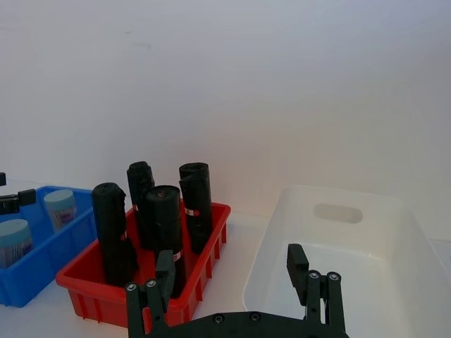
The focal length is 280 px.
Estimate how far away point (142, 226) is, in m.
0.48
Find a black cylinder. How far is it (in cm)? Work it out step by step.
Location: (194, 174)
Edges: (185, 209), (210, 207)
Apparent span = sqrt((210 - 185)^2 + (209 - 207)^2) = 25 px
True span ≈ 4.2 cm
Depth = focal length * true span / apparent span = 280 * 4.2 / 25 = 47.0 cm
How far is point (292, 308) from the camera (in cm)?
38.5
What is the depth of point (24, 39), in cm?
61.3
